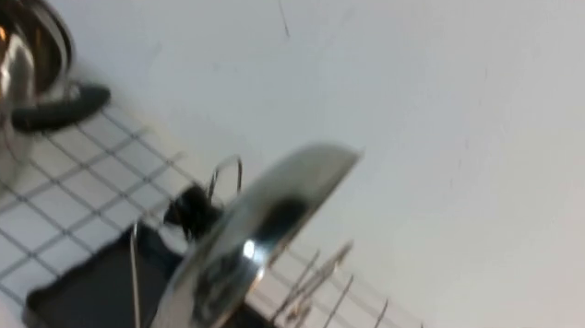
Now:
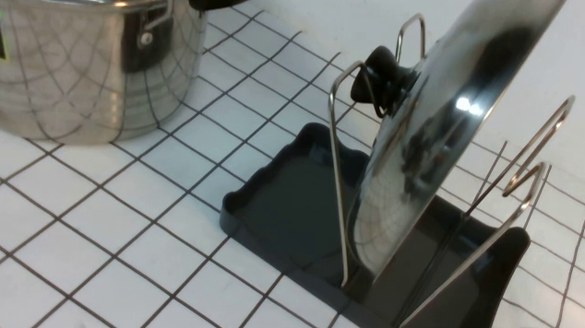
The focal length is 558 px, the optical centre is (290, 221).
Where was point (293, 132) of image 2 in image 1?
[120, 227]
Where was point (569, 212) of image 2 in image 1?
[363, 320]
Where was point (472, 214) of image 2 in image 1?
[277, 321]
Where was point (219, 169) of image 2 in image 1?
[32, 259]
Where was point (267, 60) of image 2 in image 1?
[106, 154]
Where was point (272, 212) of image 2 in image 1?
[82, 307]
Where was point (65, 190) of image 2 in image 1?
out of view
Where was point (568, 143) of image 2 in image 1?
[367, 260]
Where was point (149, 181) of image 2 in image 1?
out of view
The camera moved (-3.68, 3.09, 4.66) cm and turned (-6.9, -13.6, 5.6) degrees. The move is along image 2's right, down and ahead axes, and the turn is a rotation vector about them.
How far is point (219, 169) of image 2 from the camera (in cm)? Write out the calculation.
In image 1: (32, 259)
Lens distortion: small
With the camera's turn undone = (32, 259) rotated by (6.9, 13.6, -5.6) degrees = (181, 208)
Parallax in y = 208 - 169 = 39 px
Pixels from centre = 208 - 221 = -13 px
Depth = (focal length * move down - pixels from centre * move ahead) / parallax = (558 * 3.09 - (-13) * 4.66) / 39 = (1724.22 - (-60.58)) / 39 = 1784.8 / 39 = 45.8 cm
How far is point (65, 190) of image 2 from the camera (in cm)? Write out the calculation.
In image 1: out of view, so can't triangulate
Estimated depth ≈ 40.5 cm
